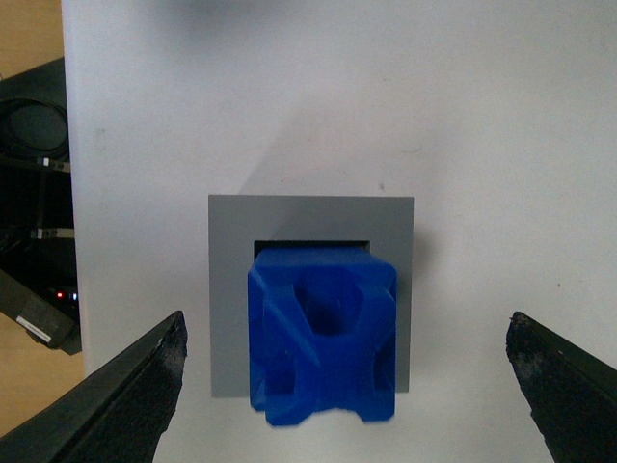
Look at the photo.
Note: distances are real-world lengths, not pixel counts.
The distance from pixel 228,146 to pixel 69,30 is 11.9 centimeters.
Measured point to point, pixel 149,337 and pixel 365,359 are 5.0 centimeters apart.
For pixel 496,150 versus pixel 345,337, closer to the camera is pixel 345,337.
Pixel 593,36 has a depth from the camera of 26.1 centimeters.
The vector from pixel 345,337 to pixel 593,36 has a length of 29.9 centimeters.
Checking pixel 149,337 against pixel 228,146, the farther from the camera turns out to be pixel 228,146.
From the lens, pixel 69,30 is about 23.3 centimeters away.
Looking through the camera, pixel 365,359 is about 9.1 centimeters away.
